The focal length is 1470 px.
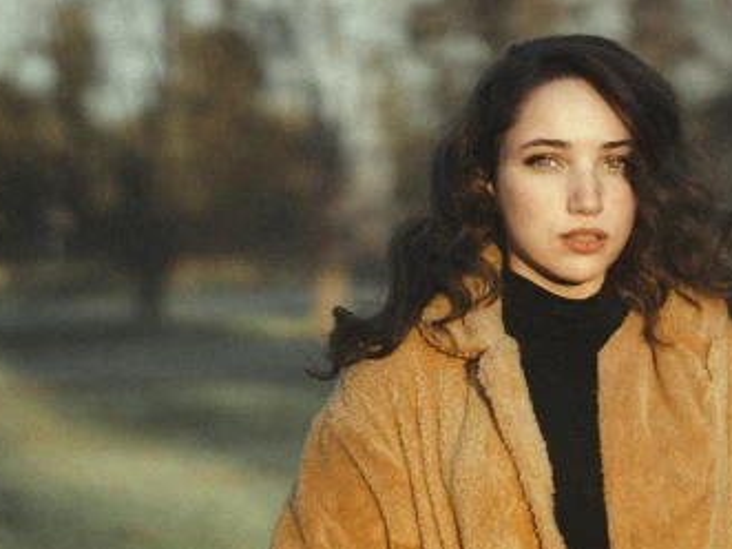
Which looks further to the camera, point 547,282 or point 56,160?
point 56,160

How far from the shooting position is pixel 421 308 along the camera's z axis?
2030mm

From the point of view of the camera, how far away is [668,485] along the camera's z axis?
191cm

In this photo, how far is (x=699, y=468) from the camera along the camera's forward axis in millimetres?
1919

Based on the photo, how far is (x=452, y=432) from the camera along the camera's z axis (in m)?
1.95

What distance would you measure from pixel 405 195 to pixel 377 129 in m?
4.79

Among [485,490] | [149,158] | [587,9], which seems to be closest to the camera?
[485,490]

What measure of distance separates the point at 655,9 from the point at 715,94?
0.98 metres

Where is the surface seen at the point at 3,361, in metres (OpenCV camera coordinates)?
(-5.70, 1.39, 24.21)

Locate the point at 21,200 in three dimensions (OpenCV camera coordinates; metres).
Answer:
(-8.75, -1.90, 39.09)

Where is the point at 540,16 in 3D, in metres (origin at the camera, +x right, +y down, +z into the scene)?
(1.41, -2.09, 11.82)

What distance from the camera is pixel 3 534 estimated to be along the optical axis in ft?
30.3

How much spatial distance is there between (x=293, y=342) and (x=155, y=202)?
938 centimetres

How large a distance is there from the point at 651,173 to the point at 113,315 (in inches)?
1410

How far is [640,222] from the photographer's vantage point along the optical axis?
209 cm

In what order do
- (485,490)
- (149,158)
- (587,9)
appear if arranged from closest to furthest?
(485,490) → (587,9) → (149,158)

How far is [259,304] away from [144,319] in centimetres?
739

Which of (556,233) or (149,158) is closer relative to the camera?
(556,233)

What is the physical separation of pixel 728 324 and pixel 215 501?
8414 mm

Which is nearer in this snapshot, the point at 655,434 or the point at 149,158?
the point at 655,434

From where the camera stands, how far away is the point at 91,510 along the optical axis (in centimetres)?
1012

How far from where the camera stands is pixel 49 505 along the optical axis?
34.1ft

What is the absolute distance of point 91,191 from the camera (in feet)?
124
